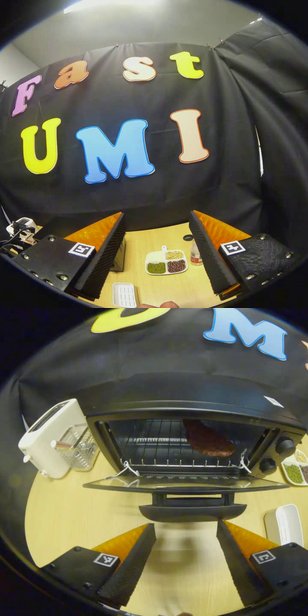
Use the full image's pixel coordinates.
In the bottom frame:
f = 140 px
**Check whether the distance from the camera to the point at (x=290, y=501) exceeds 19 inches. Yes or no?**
no

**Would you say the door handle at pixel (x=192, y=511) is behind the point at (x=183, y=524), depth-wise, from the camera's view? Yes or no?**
no

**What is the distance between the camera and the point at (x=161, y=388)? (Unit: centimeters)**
19.4 centimeters

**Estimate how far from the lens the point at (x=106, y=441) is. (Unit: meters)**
0.215 meters

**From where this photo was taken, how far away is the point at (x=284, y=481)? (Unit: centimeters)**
23.9 centimeters

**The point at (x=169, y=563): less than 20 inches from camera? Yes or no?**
yes

